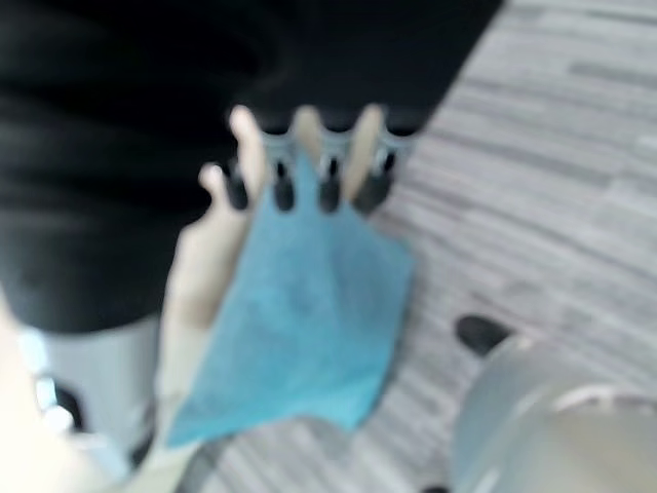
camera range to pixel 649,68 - 22.3 in.
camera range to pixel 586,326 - 20.4 in.
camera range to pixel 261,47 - 2.4 in.
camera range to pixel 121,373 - 5.0 in.
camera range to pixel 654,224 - 19.9 in.
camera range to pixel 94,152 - 2.5 in.
